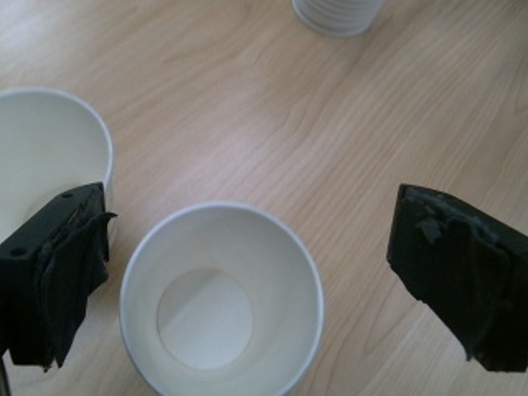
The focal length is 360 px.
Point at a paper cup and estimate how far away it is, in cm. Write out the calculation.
Position in the image: (340, 18)
Endpoints: (299, 18), (375, 18)
Span in pixels = 375 − 299 = 76 px
Actual span ≈ 6.3 cm
Depth = focal length × actual span ÷ span in pixels = 360 × 6.3 ÷ 76 = 29.8 cm
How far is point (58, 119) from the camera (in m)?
0.161
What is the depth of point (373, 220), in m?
0.232
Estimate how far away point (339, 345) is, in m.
0.199
